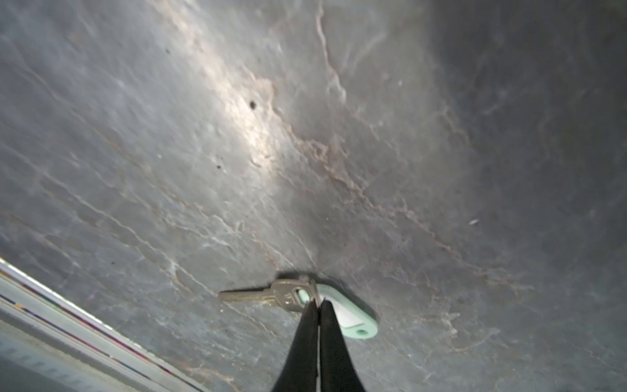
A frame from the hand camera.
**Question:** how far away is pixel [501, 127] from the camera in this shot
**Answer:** 64mm

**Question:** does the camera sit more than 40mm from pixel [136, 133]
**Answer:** yep

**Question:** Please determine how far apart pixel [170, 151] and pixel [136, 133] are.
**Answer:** 12mm

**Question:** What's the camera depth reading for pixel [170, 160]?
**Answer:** 78mm

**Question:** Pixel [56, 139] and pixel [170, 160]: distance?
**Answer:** 41mm

